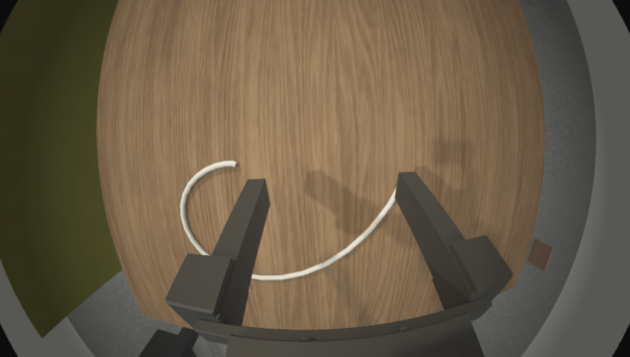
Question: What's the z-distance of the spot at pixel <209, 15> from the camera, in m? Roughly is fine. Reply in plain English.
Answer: Along the camera's viewing axis, the spot at pixel <209, 15> is 0.19 m out.

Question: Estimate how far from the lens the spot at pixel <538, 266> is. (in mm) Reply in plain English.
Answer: In camera coordinates, the spot at pixel <538, 266> has a depth of 1152 mm.

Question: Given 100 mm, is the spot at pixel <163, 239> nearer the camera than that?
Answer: no

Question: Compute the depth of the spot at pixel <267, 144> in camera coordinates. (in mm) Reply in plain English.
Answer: Along the camera's viewing axis, the spot at pixel <267, 144> is 218 mm out.

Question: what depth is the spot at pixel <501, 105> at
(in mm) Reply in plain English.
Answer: The distance from the camera to the spot at pixel <501, 105> is 219 mm.

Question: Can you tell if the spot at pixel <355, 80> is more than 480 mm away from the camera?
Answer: no

